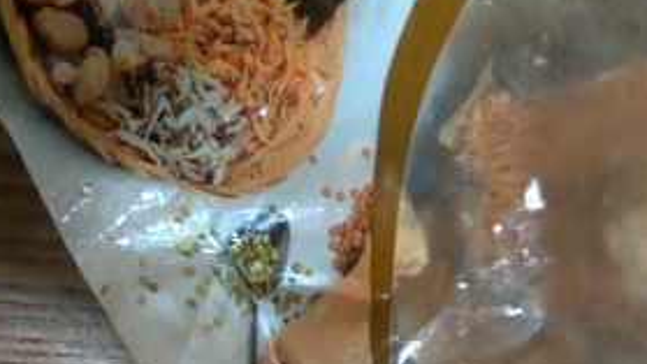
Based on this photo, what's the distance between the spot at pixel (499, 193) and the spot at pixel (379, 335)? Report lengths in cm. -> 2.5
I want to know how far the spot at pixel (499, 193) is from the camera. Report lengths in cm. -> 10.0
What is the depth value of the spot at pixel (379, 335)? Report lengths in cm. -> 10.2
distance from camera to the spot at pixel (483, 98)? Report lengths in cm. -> 9.5
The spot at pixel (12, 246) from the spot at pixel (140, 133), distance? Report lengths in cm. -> 2.6
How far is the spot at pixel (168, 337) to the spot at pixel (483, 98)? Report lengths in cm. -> 4.9
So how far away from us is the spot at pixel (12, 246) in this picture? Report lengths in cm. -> 9.2
